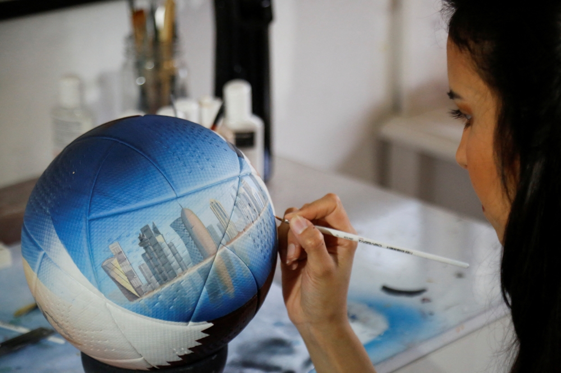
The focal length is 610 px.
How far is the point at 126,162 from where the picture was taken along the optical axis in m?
0.60

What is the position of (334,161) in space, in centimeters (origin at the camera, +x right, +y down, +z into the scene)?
(17, -8, 187)

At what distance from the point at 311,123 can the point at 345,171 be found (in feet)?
0.81

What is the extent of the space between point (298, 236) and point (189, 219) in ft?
0.53

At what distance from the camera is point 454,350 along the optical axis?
2.60 ft

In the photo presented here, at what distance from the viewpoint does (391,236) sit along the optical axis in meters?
1.07

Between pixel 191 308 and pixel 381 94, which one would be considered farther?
pixel 381 94

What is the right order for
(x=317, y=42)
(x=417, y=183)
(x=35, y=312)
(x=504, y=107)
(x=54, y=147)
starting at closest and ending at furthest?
(x=504, y=107)
(x=35, y=312)
(x=54, y=147)
(x=317, y=42)
(x=417, y=183)

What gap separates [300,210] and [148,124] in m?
0.23

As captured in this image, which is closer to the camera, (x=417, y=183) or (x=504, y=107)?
(x=504, y=107)

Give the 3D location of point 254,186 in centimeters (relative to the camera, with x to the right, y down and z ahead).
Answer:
(-3, 0, 67)

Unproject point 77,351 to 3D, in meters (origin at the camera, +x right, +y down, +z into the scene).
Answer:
(-0.26, 0.21, 0.77)

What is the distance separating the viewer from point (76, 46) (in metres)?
1.26

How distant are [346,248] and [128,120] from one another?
32 cm

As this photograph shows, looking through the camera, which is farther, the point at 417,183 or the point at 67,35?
the point at 417,183

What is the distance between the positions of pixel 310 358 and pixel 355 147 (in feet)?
3.96

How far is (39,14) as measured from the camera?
46.6 inches

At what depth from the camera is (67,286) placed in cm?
59

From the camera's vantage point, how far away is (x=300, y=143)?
1750mm

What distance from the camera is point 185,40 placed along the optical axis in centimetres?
140

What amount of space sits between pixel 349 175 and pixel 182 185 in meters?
1.38

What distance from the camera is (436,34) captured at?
1.76 m

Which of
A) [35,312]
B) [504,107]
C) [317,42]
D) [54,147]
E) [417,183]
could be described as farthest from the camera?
[417,183]
